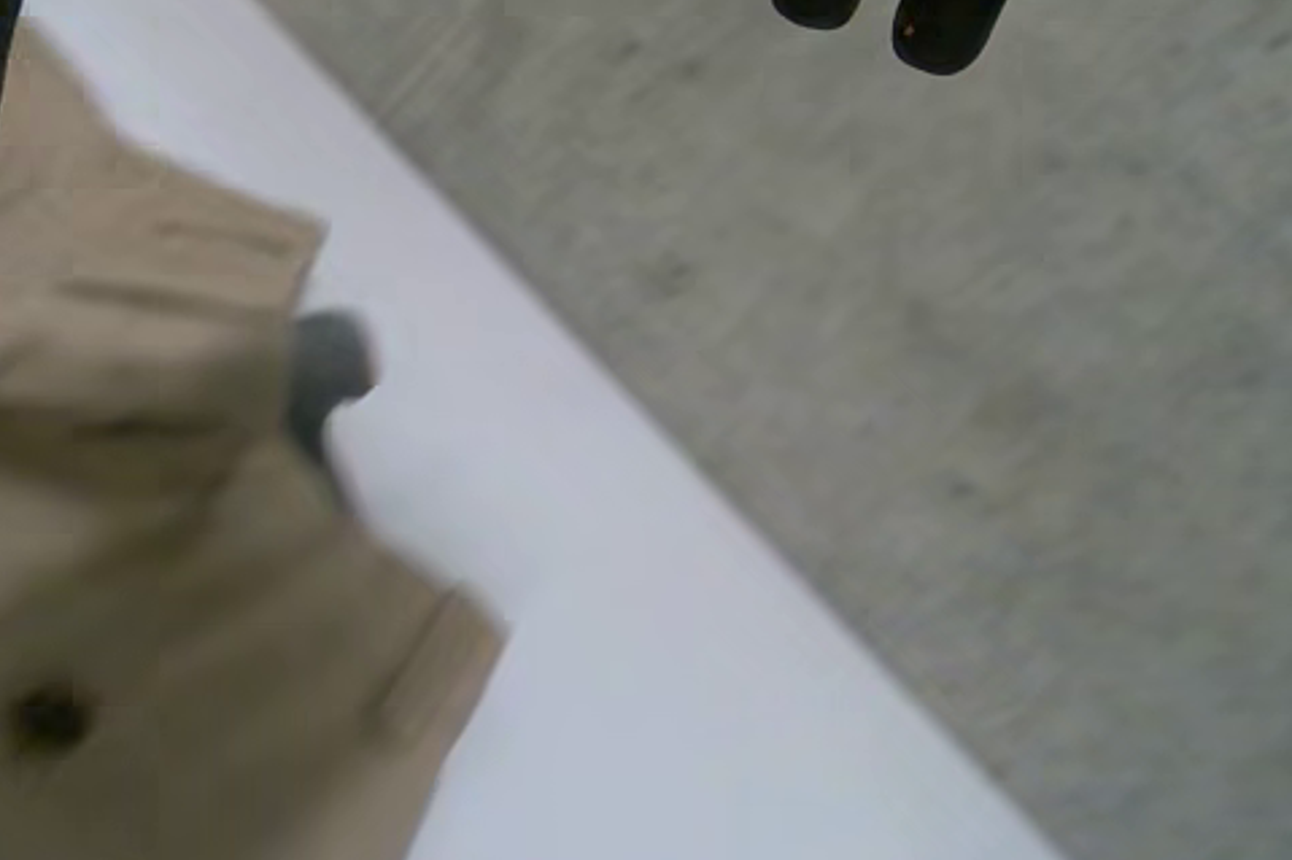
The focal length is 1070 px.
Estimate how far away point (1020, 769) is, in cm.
60.0
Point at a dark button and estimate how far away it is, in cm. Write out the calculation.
Location: (49, 715)
Edge pixels: (49, 686), (49, 753)
Apparent size = 753 - 686 = 67 px
Actual size ~ 1.6 cm
Depth = focal length * actual size / apparent size = 1070 * 1.6 / 67 = 25.6 cm
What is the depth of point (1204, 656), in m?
0.554
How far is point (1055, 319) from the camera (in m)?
0.559
